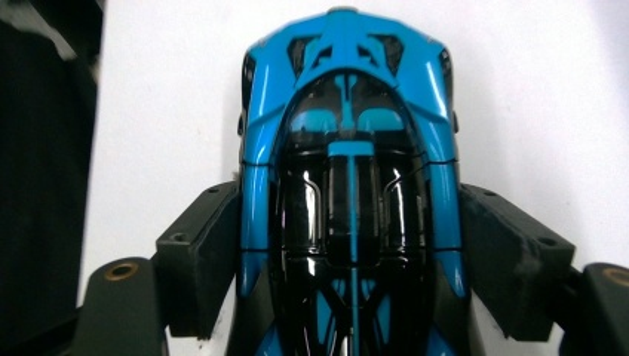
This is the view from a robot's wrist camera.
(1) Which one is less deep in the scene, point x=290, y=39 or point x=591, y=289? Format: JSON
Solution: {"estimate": "point x=591, y=289"}
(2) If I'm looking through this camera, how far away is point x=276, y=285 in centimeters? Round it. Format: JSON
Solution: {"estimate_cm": 8}
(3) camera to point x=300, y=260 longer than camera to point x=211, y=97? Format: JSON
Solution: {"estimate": false}
